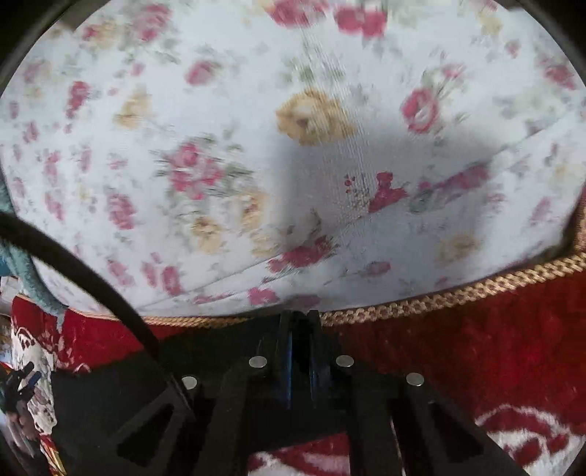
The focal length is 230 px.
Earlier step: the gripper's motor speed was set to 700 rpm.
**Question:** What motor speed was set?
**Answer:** The motor speed was set to 700 rpm.

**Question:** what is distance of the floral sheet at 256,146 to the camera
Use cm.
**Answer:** Its depth is about 9.2 cm.

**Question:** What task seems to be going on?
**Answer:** Possibly handling fabric or cloth

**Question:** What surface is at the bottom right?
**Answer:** Red patterned fabric

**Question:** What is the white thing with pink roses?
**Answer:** Floral fabric

